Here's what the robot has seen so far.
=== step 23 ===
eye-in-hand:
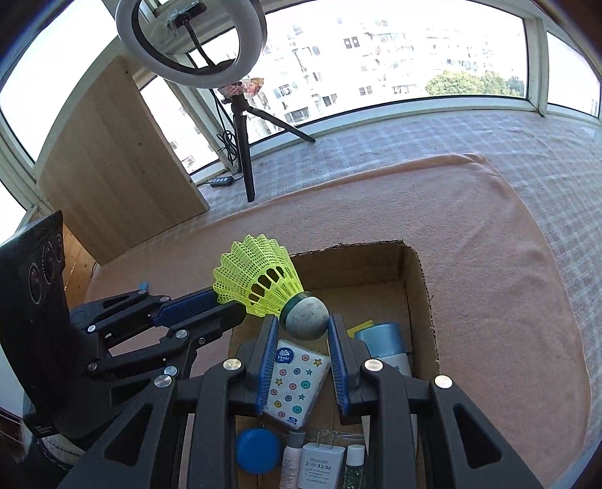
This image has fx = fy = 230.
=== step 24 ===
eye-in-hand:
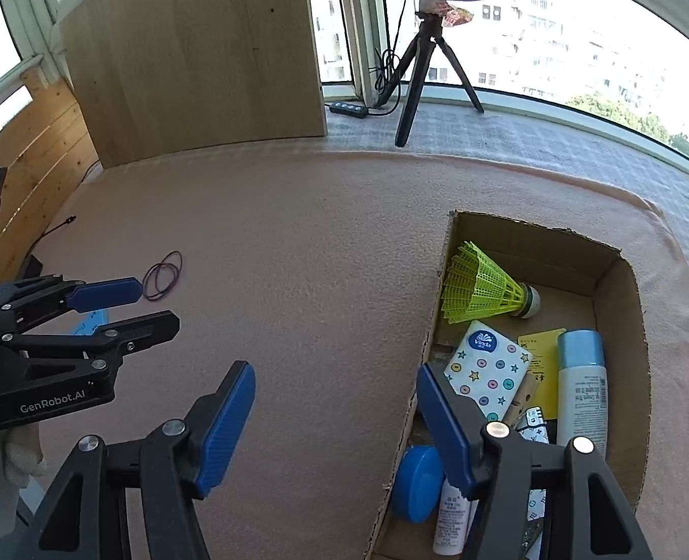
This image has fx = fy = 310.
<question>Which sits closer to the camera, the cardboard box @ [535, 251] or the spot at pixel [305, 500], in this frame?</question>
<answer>the spot at pixel [305, 500]</answer>
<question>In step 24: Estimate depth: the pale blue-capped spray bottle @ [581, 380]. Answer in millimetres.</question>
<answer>approx. 165 millimeters</answer>
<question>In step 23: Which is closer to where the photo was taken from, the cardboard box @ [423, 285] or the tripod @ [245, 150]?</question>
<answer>the cardboard box</answer>
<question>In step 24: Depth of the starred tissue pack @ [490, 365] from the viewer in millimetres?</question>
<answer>approx. 186 millimeters</answer>
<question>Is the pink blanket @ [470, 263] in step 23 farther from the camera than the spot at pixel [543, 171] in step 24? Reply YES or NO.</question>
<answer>NO</answer>
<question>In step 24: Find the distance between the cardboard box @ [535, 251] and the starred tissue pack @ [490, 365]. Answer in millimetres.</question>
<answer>approx. 109 millimeters</answer>
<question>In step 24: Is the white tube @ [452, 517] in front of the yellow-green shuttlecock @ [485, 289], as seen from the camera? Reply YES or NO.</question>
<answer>YES</answer>
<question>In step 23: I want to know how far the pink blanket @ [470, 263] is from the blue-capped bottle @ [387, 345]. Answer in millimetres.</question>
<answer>approx. 143 millimeters</answer>
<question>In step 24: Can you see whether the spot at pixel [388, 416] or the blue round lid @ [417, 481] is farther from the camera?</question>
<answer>the spot at pixel [388, 416]</answer>
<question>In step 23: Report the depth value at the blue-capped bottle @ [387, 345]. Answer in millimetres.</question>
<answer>approx. 176 millimeters</answer>
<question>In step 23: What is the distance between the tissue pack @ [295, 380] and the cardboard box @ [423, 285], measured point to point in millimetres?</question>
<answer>approx. 136 millimeters</answer>
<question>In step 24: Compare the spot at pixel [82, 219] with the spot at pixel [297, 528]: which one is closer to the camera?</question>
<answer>the spot at pixel [297, 528]</answer>
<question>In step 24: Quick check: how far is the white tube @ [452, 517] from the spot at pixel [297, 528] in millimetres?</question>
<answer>approx. 107 millimeters</answer>
